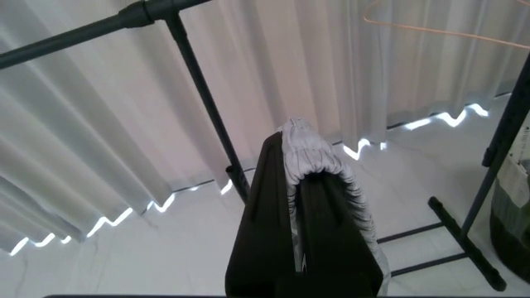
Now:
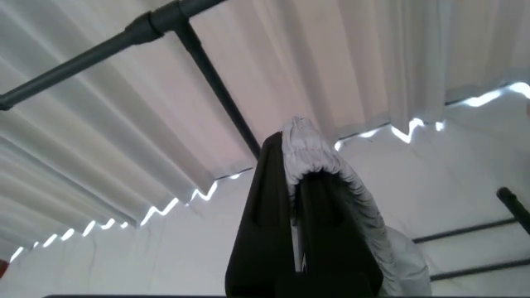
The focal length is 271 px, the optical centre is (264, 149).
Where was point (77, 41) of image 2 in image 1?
[39, 36]
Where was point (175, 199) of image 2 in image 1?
[130, 209]
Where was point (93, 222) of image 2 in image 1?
[27, 239]
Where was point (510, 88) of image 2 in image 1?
[437, 116]
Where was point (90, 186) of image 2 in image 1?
[31, 194]
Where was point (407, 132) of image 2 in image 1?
[356, 151]
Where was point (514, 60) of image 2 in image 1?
[438, 94]
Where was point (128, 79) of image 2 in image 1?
[91, 80]
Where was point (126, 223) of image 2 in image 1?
[68, 238]
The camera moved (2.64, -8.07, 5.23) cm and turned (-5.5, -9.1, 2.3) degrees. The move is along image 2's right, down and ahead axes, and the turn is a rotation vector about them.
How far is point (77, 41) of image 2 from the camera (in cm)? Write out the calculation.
In image 1: (39, 36)
Lens distortion: small
With the camera's turn undone = (39, 36) rotated by (5.5, 9.1, -2.3) degrees = (92, 27)
Shift in x = 92 − 77 = 15 px
Pixels from centre = 92 − 264 = -172 px
Depth = (focal length × move right − pixels from centre × move ahead) / shift = (271 × 2.64 − (-172) × 5.23) / 15 = (715.44 − (-899.56)) / 15 = 1615 / 15 = 107.7 cm
